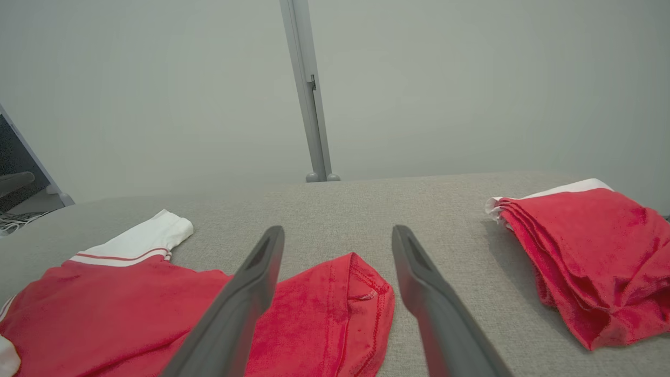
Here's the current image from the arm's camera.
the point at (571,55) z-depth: 57.1 cm
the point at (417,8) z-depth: 57.6 cm
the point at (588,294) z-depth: 17.3 cm
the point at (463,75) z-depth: 61.9 cm
